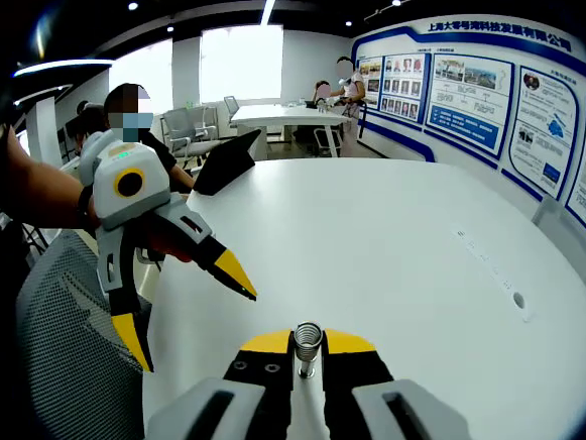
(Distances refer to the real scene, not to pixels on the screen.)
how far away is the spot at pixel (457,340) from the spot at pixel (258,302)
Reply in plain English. Going straight from the spot at pixel (258,302) to the spot at pixel (457,340) covers 26.9 cm.
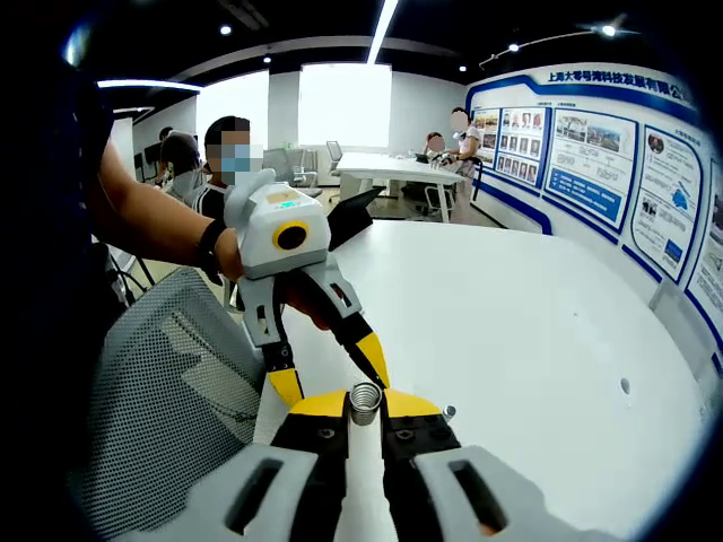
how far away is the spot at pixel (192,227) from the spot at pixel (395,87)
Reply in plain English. Going straight from the spot at pixel (395,87) to the spot at pixel (192,227) covers 475.6 cm.
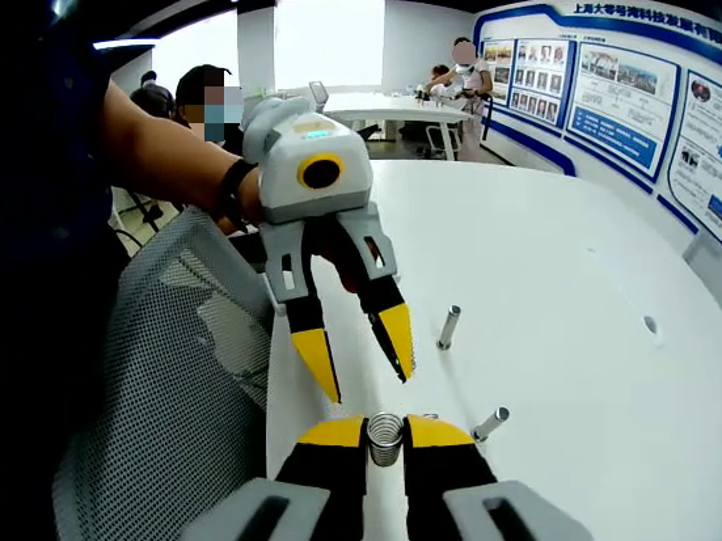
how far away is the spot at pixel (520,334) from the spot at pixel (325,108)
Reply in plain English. Going straight from the spot at pixel (325,108) to the spot at pixel (520,334) covers 233.3 cm.
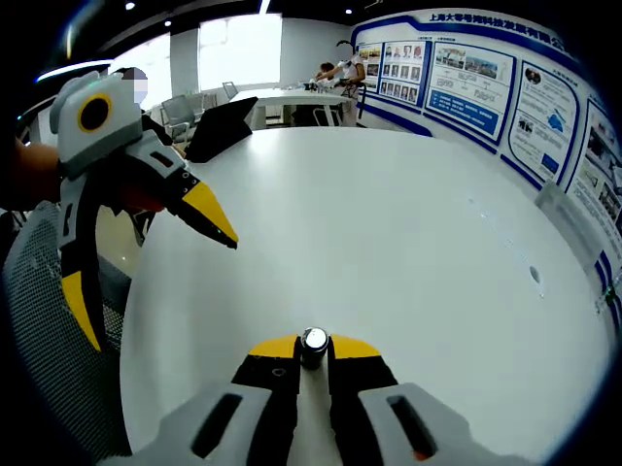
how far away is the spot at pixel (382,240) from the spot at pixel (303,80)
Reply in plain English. Going straight from the spot at pixel (303,80) to the spot at pixel (382,240) covers 459.7 cm.
